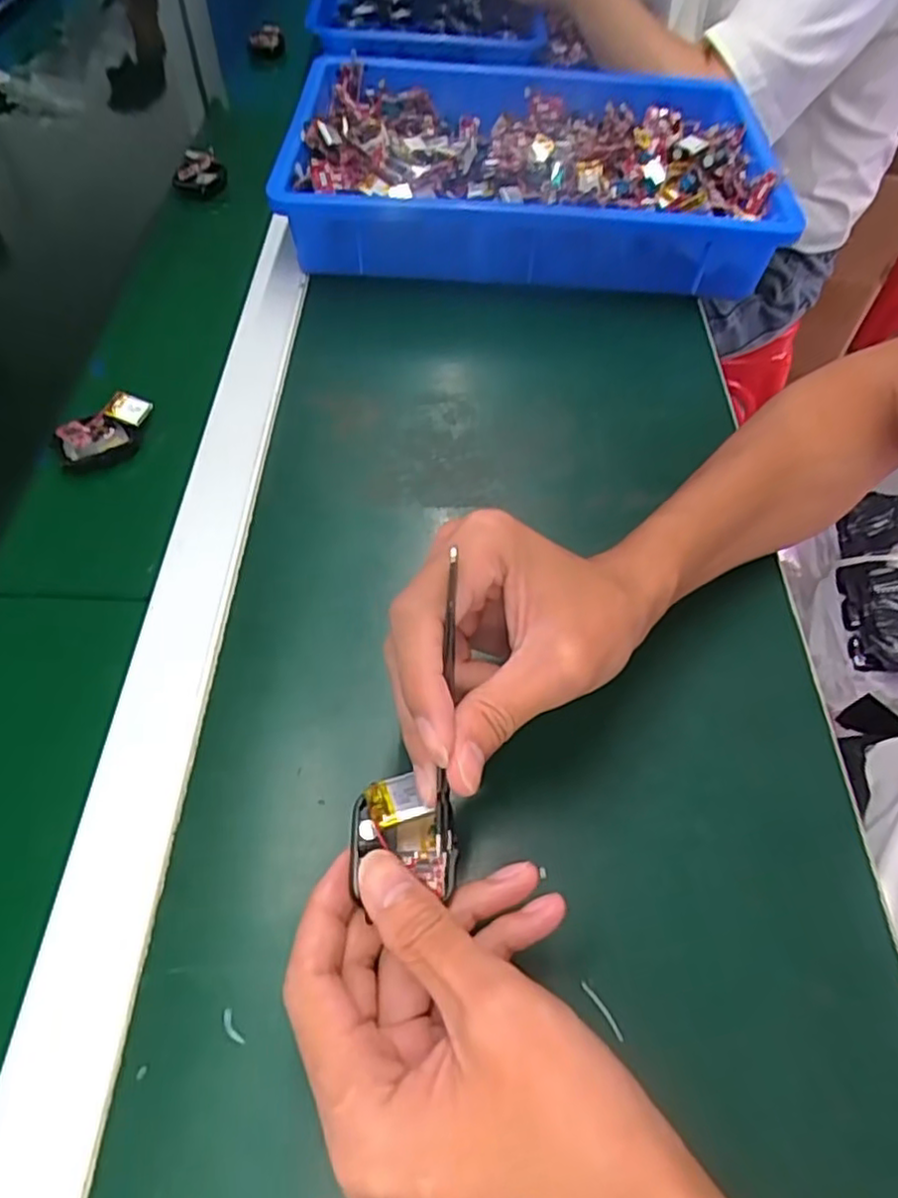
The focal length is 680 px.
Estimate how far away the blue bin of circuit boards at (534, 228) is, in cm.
56.3
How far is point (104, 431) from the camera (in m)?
0.405
